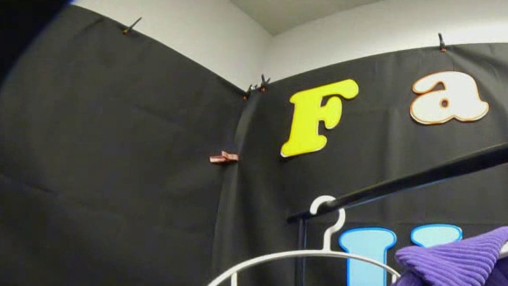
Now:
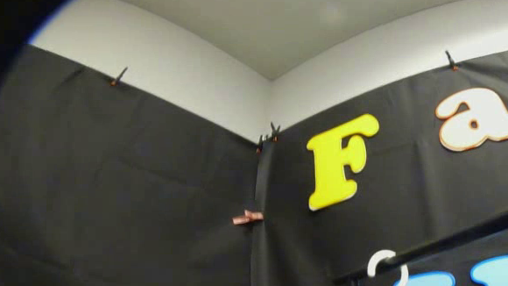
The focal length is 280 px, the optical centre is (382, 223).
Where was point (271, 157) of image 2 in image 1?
[255, 105]
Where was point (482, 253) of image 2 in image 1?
[426, 218]
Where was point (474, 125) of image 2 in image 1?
[444, 103]
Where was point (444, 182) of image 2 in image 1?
[405, 149]
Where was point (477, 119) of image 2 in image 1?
[449, 99]
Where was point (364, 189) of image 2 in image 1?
[332, 145]
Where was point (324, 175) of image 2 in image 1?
[299, 127]
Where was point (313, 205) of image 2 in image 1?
[284, 153]
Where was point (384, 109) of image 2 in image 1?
[367, 76]
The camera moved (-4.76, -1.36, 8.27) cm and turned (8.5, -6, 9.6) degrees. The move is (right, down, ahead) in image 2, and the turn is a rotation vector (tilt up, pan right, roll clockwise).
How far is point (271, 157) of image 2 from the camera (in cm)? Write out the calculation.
In image 1: (255, 105)
Lens distortion: too large to triangulate
Estimated depth ≈ 109.2 cm
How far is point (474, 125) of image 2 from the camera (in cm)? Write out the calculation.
In image 1: (444, 103)
Lens distortion: too large to triangulate
Estimated depth ≈ 70.7 cm
